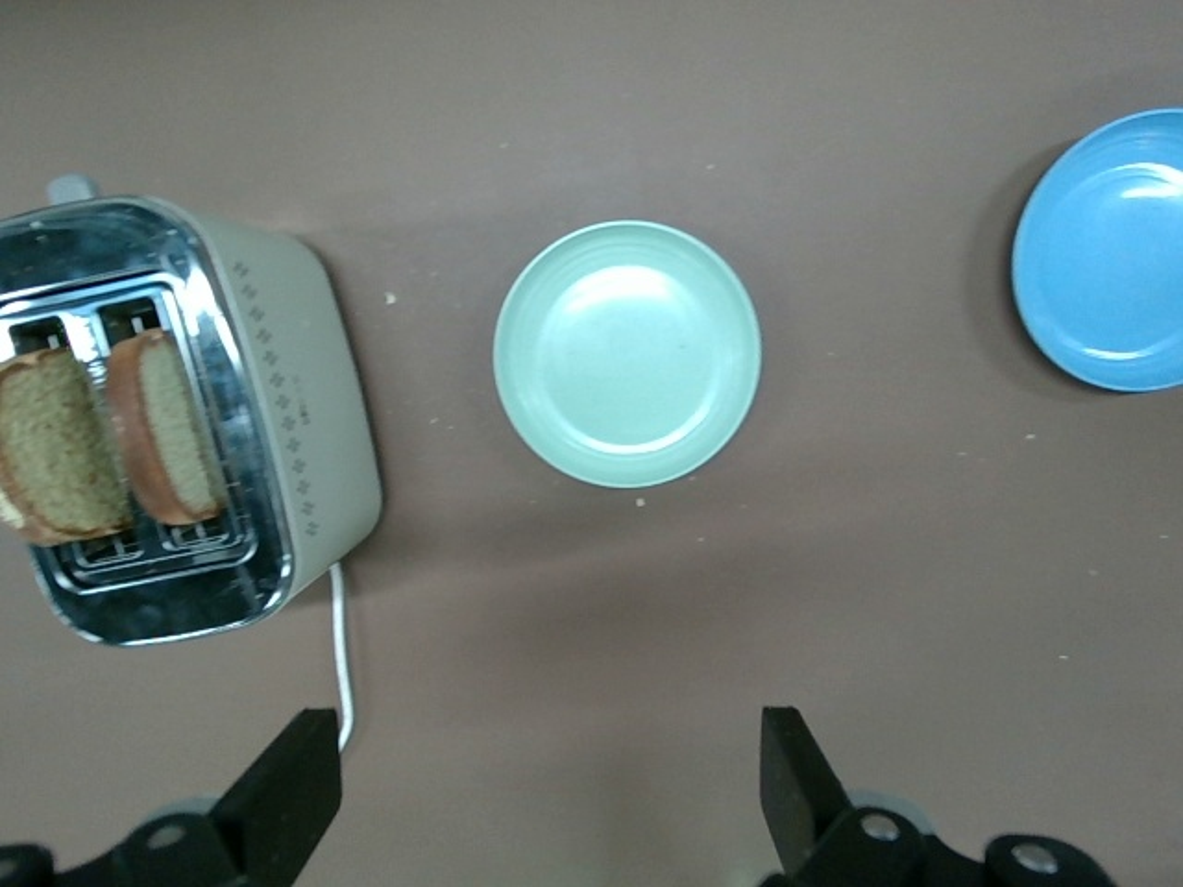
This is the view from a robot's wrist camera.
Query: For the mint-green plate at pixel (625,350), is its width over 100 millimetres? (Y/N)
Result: Y
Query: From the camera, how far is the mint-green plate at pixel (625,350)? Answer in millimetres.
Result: Close to 553 millimetres.
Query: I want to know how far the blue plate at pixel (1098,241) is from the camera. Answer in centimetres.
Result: I'd say 52.7 centimetres.
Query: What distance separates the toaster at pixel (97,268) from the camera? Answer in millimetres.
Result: Close to 377 millimetres.
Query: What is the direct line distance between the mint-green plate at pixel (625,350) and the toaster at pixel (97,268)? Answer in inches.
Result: Estimated: 13.3 inches.
